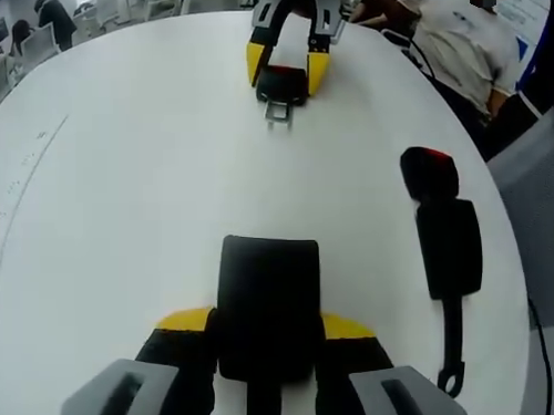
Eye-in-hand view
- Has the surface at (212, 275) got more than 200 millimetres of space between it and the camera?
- no
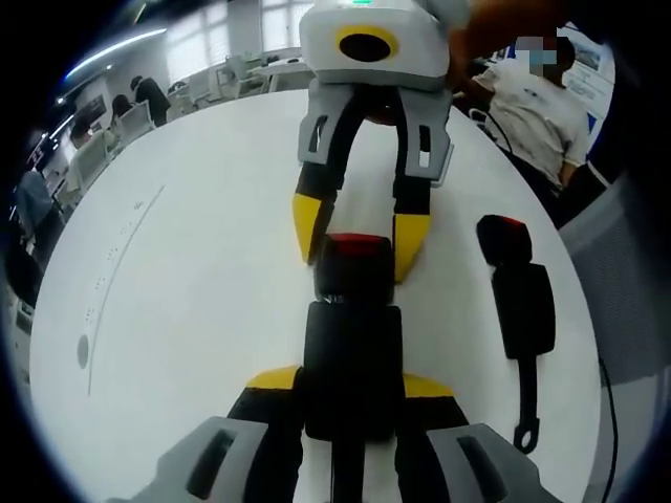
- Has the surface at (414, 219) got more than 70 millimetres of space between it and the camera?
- yes
